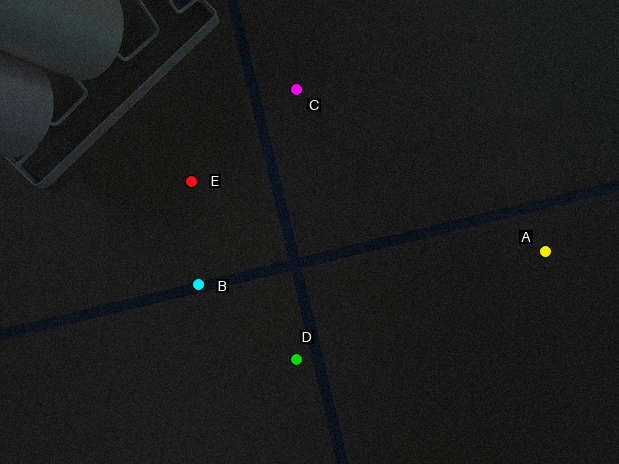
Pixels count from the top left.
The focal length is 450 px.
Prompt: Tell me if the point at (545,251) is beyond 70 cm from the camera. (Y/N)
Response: N

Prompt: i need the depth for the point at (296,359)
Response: approx. 39.6 cm

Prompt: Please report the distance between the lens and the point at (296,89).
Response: approx. 41.5 cm

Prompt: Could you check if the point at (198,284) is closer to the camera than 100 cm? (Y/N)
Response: Y

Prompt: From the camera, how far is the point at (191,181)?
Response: approx. 40.7 cm

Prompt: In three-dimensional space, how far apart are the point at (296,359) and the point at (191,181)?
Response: approx. 18.5 cm

